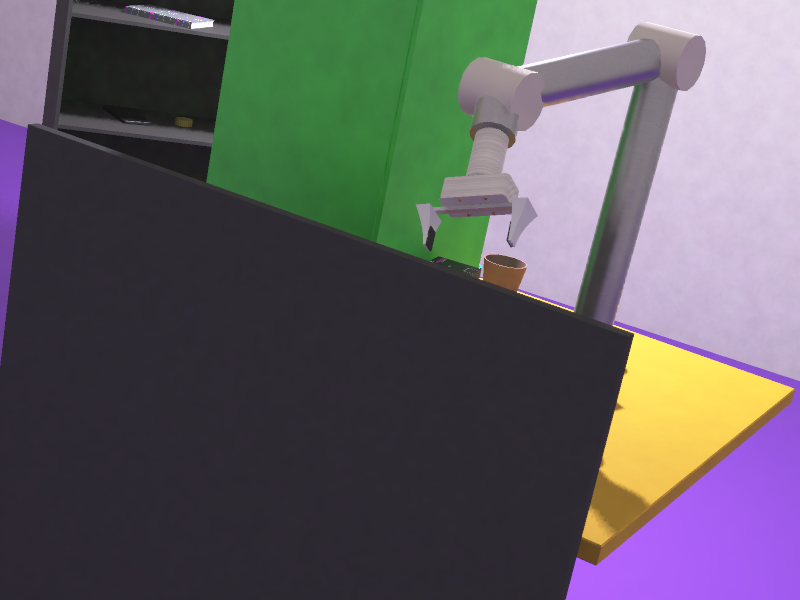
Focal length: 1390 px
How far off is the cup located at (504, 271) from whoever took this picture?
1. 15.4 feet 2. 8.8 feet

2. 8.8 feet

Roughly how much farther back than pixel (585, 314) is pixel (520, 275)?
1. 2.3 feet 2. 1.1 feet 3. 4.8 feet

1. 2.3 feet

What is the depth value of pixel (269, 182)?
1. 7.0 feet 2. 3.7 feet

1. 7.0 feet

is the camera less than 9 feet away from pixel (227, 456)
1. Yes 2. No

1. Yes

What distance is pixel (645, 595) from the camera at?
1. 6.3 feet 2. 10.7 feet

2. 10.7 feet

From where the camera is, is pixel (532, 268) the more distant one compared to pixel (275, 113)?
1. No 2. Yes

2. Yes

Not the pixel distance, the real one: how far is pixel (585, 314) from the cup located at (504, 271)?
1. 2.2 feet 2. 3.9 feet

1. 2.2 feet

